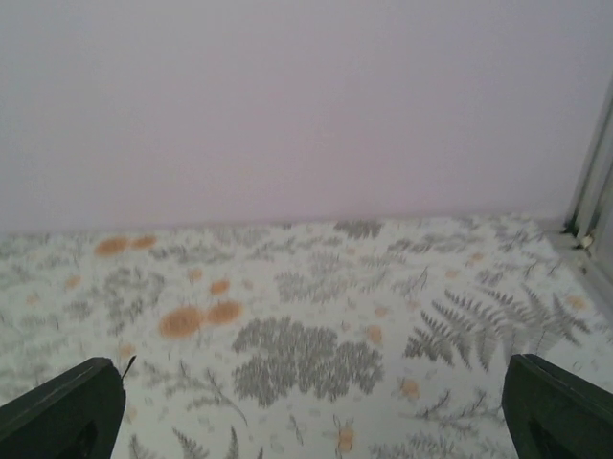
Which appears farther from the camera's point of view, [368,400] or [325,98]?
[325,98]

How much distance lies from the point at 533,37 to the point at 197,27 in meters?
0.32

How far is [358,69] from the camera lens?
40.4 cm

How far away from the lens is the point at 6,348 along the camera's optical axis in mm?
374

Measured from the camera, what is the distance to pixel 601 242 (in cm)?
44.8

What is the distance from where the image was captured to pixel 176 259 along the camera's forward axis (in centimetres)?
46.5

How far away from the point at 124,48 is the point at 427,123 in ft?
1.03

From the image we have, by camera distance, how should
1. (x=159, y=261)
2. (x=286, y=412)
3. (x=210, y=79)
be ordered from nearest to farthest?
1. (x=286, y=412)
2. (x=210, y=79)
3. (x=159, y=261)

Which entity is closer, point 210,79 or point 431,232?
point 210,79

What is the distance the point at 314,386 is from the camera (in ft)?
1.03

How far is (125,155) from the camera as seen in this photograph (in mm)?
470

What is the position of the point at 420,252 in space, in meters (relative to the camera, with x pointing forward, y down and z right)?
(0.439, 0.025, 0.123)

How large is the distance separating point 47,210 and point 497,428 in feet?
1.78

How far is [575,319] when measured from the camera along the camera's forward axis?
34.6cm

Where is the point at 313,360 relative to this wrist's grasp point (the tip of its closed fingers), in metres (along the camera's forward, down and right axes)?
(0.239, 0.073, 0.004)

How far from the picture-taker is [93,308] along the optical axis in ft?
1.34

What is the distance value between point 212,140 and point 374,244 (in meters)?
0.21

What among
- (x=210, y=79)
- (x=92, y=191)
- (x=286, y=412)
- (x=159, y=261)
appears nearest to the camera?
(x=286, y=412)

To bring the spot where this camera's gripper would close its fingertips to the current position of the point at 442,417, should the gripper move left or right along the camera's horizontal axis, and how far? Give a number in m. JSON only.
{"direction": "right", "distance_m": 0.092}

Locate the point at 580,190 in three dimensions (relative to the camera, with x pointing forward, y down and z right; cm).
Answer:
(46.6, -4.4, 31.4)

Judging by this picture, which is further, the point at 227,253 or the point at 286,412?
the point at 227,253

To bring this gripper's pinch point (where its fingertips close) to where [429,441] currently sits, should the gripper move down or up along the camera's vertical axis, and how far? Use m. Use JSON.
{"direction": "down", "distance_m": 0.107}

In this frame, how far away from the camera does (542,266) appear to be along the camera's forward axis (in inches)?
15.97

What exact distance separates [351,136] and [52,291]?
36.2cm

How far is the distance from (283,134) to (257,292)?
17.2cm

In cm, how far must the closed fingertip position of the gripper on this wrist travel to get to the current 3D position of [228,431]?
23.0

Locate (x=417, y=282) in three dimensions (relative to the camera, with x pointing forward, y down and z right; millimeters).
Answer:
(402, 52, 108)
